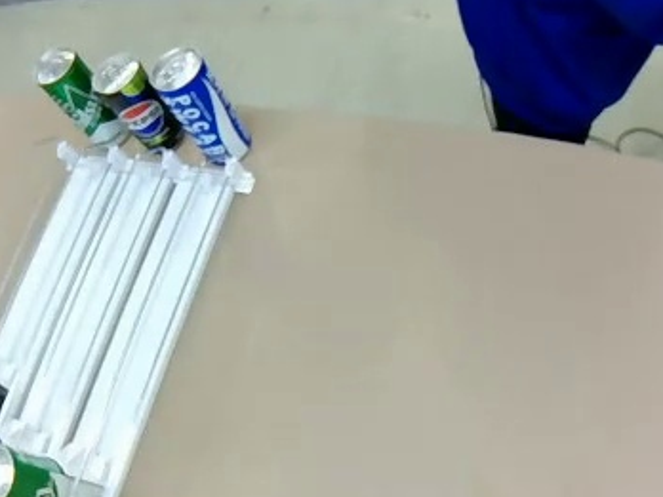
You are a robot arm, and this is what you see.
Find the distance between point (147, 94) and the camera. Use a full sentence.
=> The distance from the camera to point (147, 94) is 0.665 meters.
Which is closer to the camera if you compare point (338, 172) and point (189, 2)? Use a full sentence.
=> Of the two, point (338, 172) and point (189, 2), the one nearest the camera is point (338, 172).
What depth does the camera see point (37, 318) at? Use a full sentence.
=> Point (37, 318) has a depth from the camera of 0.681 meters.
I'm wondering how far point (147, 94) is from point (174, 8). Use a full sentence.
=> In the real scene, point (174, 8) and point (147, 94) are separated by 1.775 meters, point to point.
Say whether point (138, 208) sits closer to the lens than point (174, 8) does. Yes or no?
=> yes
